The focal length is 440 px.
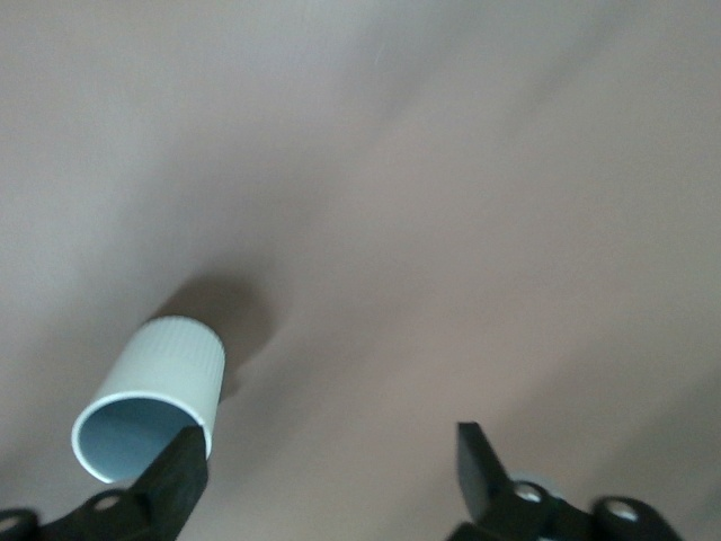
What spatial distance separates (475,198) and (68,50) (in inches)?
11.47

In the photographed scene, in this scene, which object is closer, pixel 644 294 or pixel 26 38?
pixel 26 38

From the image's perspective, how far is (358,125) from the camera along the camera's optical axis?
30.6cm

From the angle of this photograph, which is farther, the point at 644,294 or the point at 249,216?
the point at 644,294

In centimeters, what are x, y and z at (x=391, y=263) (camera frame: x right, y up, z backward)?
(2.3, 0.7, -35.3)

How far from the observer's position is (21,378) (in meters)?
0.351

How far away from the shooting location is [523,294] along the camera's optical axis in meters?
0.379

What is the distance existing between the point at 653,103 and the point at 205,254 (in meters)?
0.356

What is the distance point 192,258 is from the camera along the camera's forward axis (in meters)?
0.331

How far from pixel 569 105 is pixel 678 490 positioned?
18.35 inches

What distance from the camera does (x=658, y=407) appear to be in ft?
1.453

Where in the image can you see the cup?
[149,401]

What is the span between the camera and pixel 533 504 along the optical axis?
100 millimetres

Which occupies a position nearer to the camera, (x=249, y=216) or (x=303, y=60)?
(x=303, y=60)

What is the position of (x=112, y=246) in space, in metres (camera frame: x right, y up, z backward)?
(-0.184, 0.019, -0.318)

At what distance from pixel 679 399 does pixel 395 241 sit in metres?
0.350

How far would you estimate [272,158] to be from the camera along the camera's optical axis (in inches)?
12.14

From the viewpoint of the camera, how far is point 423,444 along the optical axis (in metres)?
0.433
